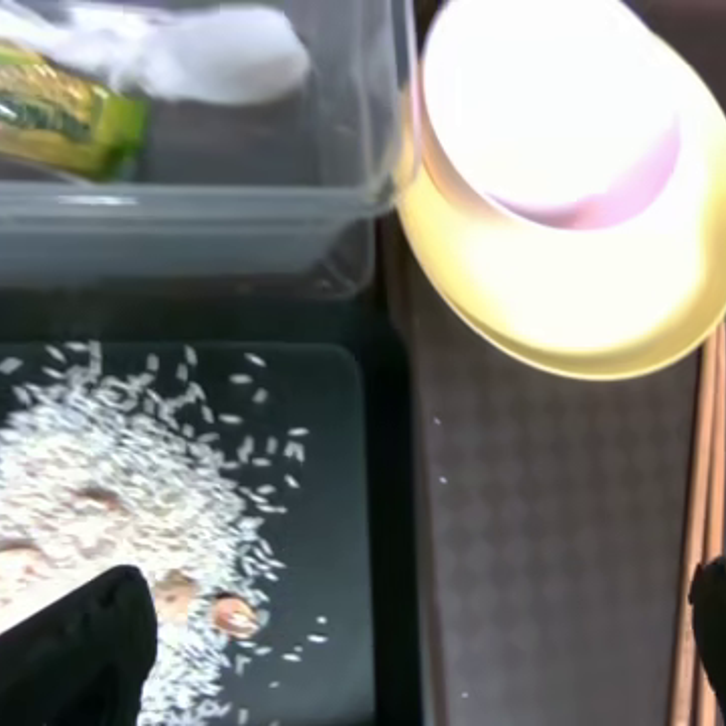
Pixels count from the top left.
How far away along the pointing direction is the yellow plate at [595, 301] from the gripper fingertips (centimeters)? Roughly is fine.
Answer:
Approx. 22 cm.
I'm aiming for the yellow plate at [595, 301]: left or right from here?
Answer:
I'd say right.
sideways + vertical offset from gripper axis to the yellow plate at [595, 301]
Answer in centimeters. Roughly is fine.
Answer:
Shift 8 cm right and 4 cm down.
